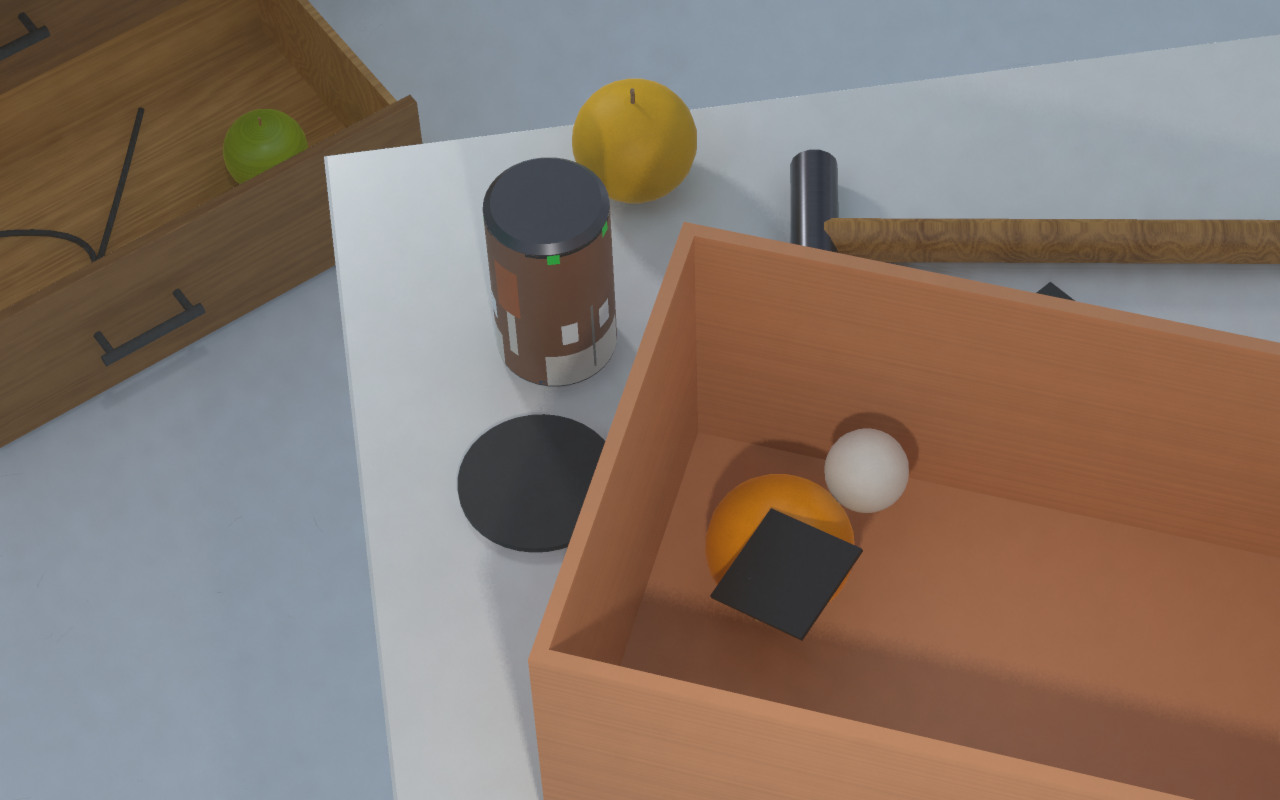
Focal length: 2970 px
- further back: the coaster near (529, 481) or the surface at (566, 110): The surface at (566, 110)
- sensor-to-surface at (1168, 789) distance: 1.46 meters
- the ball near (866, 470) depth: 1.48 meters
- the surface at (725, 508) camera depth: 1.49 meters
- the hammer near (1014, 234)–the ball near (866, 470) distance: 0.22 meters
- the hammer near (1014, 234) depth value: 1.64 meters
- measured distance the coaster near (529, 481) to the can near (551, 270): 0.12 meters
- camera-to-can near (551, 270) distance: 1.53 meters
